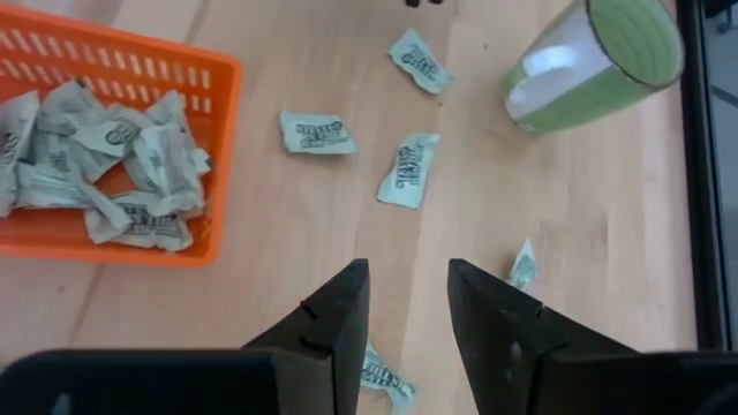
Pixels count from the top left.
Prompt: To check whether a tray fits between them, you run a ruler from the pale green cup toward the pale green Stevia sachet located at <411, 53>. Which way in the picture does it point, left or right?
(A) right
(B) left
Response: B

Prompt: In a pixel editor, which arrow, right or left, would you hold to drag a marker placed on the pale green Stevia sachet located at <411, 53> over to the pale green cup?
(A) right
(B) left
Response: A

